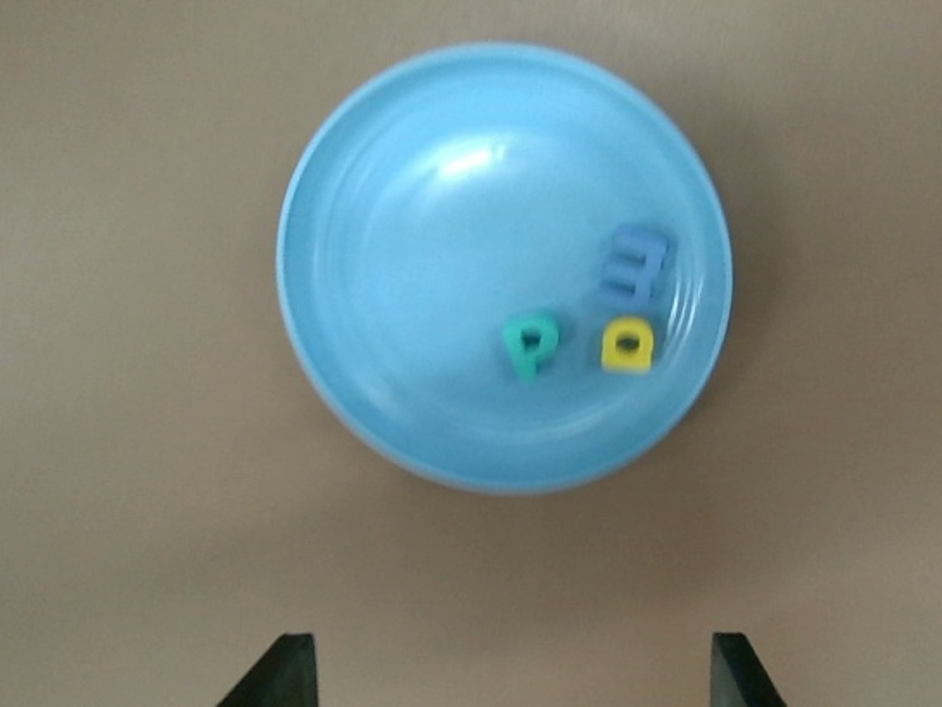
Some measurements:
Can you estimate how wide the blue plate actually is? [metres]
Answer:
0.197
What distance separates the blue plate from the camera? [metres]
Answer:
0.296
